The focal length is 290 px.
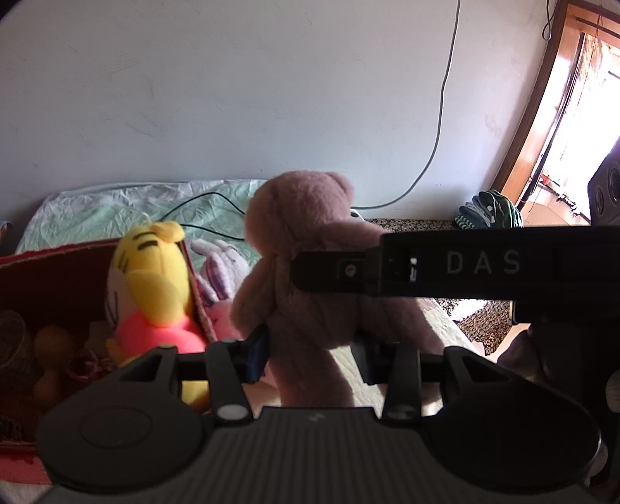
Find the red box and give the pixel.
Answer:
[50, 279]

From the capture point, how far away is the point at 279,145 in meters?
0.67

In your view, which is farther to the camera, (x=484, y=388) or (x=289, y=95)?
(x=289, y=95)

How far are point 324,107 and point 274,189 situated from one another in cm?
62.5

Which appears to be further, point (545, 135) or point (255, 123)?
point (545, 135)

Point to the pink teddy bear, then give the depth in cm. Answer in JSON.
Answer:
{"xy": [316, 316], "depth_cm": 12.1}

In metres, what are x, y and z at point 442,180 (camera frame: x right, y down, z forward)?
(0.483, -0.304, 1.037)

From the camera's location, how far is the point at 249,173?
683 mm

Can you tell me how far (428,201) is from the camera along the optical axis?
1.07 meters

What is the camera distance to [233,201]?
0.59 metres

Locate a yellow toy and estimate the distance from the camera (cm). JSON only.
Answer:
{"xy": [155, 287], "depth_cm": 17.3}

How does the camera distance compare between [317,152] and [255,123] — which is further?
[317,152]

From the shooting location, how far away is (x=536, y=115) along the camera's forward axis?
944 millimetres

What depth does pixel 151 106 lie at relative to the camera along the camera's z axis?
1.525 feet

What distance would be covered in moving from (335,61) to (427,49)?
31.1cm

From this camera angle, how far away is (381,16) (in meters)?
0.52

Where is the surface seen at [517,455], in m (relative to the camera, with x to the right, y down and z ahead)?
(0.041, 0.041, 0.039)

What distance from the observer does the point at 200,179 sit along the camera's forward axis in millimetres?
628

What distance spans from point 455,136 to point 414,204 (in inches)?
12.29

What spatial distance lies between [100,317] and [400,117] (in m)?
0.86
